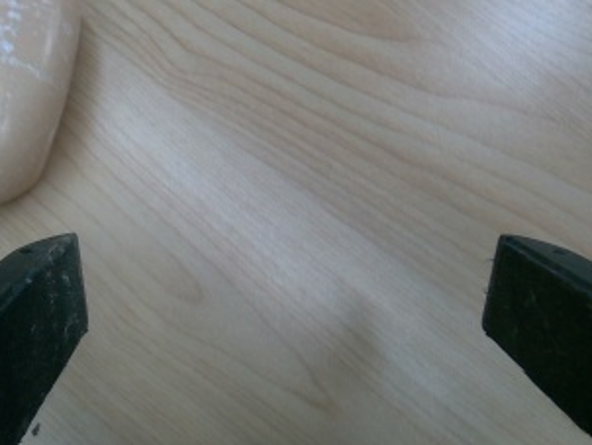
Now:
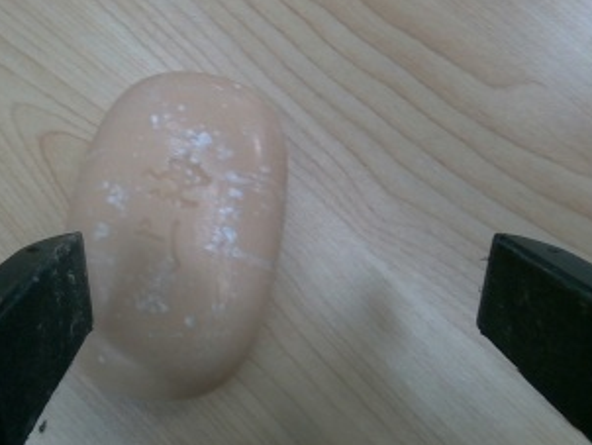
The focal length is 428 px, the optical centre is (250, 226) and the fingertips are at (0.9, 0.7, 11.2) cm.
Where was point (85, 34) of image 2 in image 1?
out of view
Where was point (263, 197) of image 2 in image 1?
[43, 21]
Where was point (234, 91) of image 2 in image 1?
out of view
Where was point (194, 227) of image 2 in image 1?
out of view
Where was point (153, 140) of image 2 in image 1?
out of view
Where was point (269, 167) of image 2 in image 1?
[51, 0]
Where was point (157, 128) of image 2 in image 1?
out of view
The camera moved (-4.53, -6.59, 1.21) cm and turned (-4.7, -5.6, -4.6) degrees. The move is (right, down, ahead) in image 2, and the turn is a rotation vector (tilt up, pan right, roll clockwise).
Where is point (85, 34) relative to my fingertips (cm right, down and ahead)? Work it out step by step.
Match in image 1: out of view, so can't triangulate
Estimated depth: about 14.8 cm
Right of the camera = (x - centre x) * depth / focal length = (85 - 250) * 14.8 / 428 = -5.7 cm
Down from the camera = (y - centre y) * depth / focal length = (34 - 226) * 14.8 / 428 = -6.6 cm
Offset = (right, down, depth) - fingertips = (-5.7, -6.6, 14.8) - (0.9, 0.7, 11.2) = (-6.6, -7.3, 3.6) cm
Would closing now pinch that exact spot? no
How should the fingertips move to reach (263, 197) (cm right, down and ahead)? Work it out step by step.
Match in image 1: (43, 21)
Lens distortion: small
Corrected for the turn = (43, 21) rotated by (4.7, 5.6, 4.6) degrees = (103, -29)
Disparity in y = -29 - 197 = -226 px
Pixels from centre = -29 - 226 = -255 px
Depth = (focal length * move down - pixels from centre * move ahead) / disparity = (428 * (-6.59) - (-255) * 1.21) / (-226) = (-2820.52 - (-308.55)) / (-226) = -2511.97 / (-226) = 11.1 cm
Right of the camera = (x - centre x) * depth / focal length = (263 - 250) * 11.1 / 428 = 0.3 cm
Down from the camera = (y - centre y) * depth / focal length = (197 - 226) * 11.1 / 428 = -0.8 cm
Offset = (right, down, depth) - fingertips = (0.3, -0.8, 11.1) - (0.9, 0.7, 11.2) = (-0.6, -1.5, -0.1) cm
Would closing now pinch that exact spot? maybe
